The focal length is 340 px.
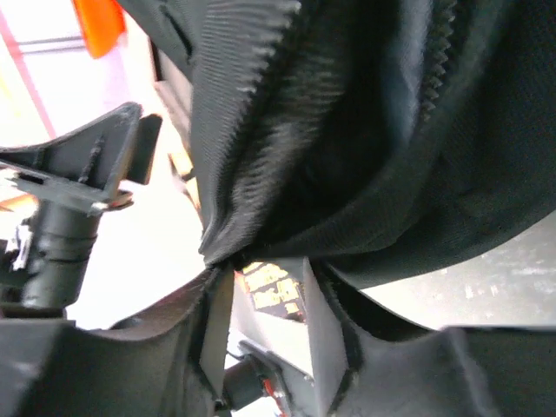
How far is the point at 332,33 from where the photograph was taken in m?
0.074

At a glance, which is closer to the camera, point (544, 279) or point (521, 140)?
point (521, 140)

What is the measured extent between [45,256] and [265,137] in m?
0.307

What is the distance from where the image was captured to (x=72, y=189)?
0.276 metres

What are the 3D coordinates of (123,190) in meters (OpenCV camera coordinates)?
(-0.142, -0.019, 0.313)

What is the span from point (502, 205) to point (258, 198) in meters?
0.079

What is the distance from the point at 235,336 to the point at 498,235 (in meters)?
0.618

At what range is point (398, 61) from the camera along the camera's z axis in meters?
0.084

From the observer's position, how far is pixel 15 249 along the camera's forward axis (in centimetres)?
30.2

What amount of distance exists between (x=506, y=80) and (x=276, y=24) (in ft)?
0.224

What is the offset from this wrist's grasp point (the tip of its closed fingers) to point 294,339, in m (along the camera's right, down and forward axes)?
(0.022, 0.123, 0.230)

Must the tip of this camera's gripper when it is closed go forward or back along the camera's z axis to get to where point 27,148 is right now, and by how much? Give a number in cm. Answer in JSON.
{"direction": "forward", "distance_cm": 11.9}

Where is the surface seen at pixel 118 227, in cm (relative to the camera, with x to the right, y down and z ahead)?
(-35.7, 3.5, 75.9)

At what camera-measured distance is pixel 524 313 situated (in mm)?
131

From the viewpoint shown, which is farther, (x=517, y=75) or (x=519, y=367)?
(x=517, y=75)

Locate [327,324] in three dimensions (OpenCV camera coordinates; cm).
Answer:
(1.3, 2.9, 8.8)

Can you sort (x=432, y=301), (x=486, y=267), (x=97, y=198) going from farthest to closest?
(x=97, y=198)
(x=432, y=301)
(x=486, y=267)

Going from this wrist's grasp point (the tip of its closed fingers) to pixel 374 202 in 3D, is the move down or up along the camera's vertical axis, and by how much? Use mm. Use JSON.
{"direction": "up", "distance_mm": 23}

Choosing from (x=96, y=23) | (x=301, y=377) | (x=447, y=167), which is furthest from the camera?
(x=96, y=23)

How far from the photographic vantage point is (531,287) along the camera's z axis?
0.412 ft

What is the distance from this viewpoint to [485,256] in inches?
5.44

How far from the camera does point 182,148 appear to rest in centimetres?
47.7

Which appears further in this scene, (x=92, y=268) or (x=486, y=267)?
(x=92, y=268)

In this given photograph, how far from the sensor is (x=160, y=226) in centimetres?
79.5

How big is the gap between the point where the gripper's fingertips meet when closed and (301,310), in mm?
153

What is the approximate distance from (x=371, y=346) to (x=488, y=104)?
8.6 cm

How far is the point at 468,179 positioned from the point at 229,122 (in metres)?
0.081
